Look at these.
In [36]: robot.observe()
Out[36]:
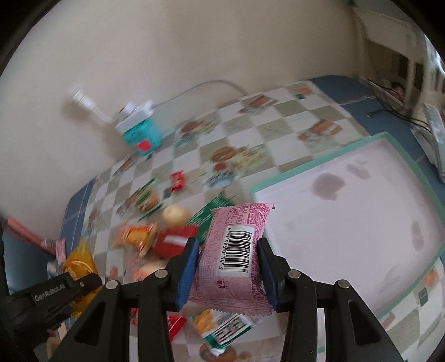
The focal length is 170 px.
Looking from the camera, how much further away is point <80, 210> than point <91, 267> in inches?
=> 12.6 inches
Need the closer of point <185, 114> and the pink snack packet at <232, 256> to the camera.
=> the pink snack packet at <232, 256>
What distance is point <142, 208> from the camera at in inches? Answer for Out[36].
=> 12.1 inches
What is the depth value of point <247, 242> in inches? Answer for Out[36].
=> 4.3 inches
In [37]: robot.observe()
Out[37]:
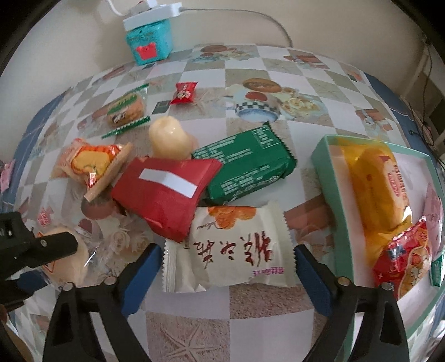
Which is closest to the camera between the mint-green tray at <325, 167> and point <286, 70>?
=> the mint-green tray at <325, 167>
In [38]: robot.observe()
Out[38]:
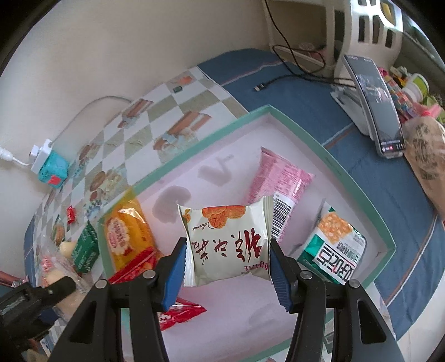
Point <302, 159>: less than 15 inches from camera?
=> yes
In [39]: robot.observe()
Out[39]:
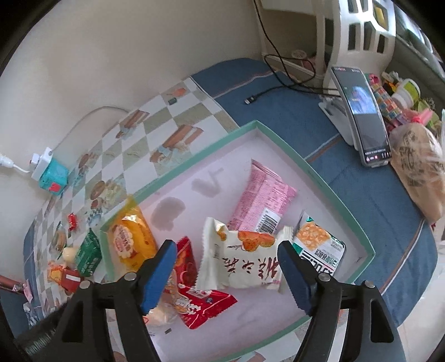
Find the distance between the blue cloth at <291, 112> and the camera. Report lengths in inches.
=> 10.1 inches
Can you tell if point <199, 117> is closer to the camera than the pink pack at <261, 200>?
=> no
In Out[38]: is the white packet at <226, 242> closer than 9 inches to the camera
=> yes
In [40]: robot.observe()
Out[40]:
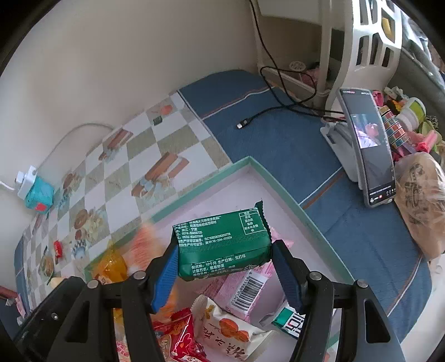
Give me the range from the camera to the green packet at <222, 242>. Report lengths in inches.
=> 4.4 inches
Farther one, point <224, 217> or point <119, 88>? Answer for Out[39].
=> point <119, 88>
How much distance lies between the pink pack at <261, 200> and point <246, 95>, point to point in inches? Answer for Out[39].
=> 9.6 inches
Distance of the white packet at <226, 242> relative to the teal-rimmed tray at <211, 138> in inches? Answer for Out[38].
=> 5.5 inches
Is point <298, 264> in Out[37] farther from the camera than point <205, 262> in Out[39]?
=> no
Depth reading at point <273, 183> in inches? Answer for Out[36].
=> 9.3 inches
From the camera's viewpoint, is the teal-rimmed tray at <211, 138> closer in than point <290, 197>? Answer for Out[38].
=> no
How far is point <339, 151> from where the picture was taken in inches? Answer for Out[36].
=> 8.6 inches
